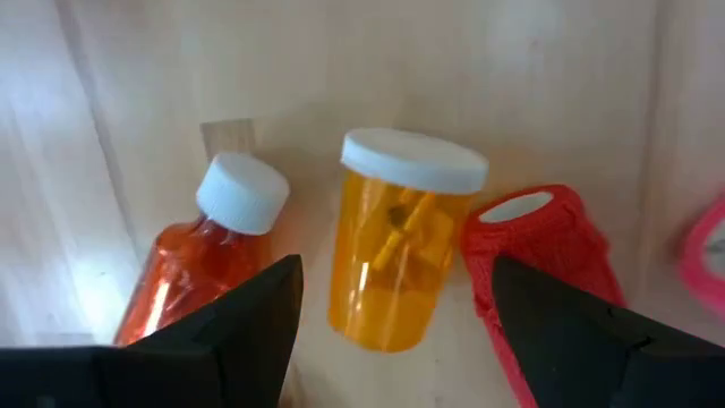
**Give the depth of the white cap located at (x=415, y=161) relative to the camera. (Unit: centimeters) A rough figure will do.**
About 10 centimeters

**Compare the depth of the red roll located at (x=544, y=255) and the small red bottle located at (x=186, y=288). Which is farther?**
The small red bottle

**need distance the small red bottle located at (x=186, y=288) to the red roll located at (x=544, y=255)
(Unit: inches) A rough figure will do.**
About 5 inches

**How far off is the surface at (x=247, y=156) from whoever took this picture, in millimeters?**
About 141 millimeters

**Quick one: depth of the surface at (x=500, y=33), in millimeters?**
About 122 millimeters

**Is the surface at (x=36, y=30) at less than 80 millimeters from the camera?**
No

